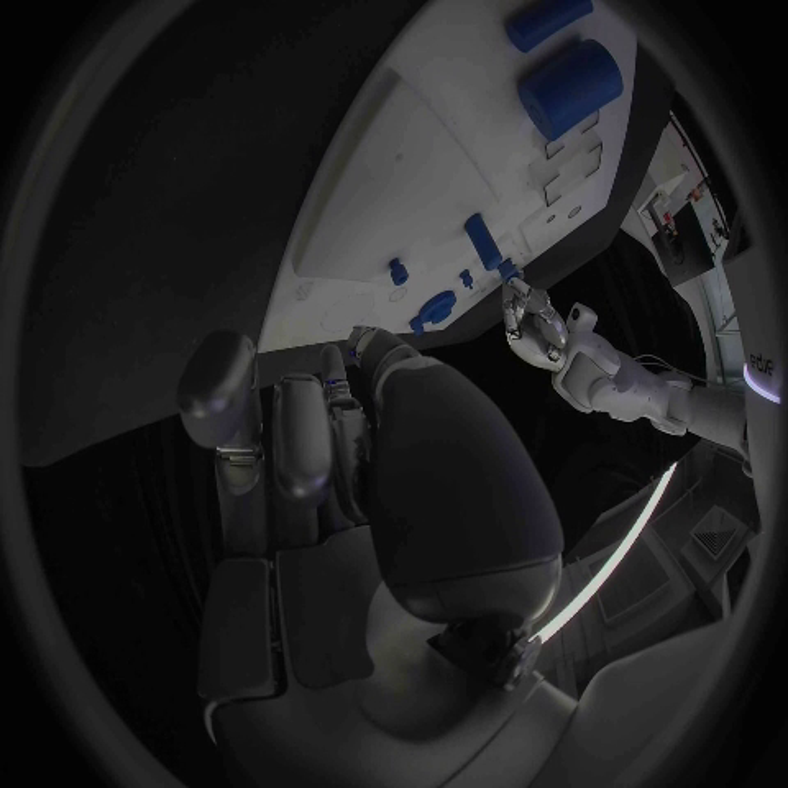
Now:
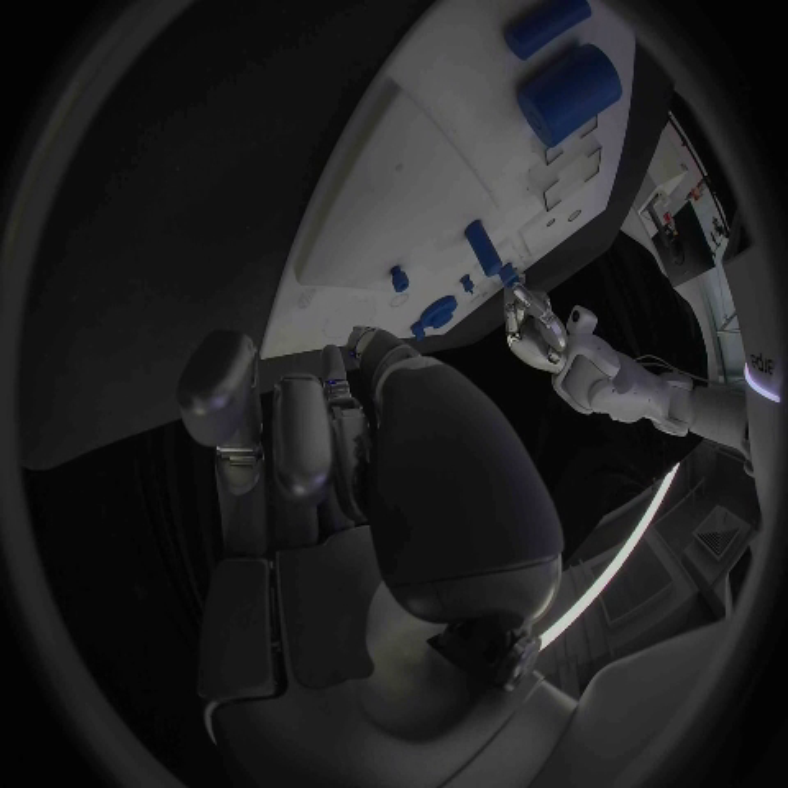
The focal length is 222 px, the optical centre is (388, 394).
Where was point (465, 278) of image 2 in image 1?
[464, 273]
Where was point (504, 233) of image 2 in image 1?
[504, 228]
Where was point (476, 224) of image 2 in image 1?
[476, 217]
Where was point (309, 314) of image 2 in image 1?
[307, 307]
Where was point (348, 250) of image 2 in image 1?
[347, 241]
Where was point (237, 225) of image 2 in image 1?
[234, 216]
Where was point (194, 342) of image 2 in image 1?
[191, 335]
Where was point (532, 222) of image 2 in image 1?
[532, 217]
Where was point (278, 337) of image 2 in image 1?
[276, 330]
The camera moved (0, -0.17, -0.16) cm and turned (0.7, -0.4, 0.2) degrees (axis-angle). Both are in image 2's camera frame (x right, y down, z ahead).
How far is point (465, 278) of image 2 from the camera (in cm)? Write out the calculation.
Same point in image 1: (464, 273)
Lens distortion: too large to triangulate
Estimated depth ~ 26.7 cm
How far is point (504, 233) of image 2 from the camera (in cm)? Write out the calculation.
Same point in image 1: (504, 228)
Lens distortion: too large to triangulate
Estimated depth ~ 20.5 cm
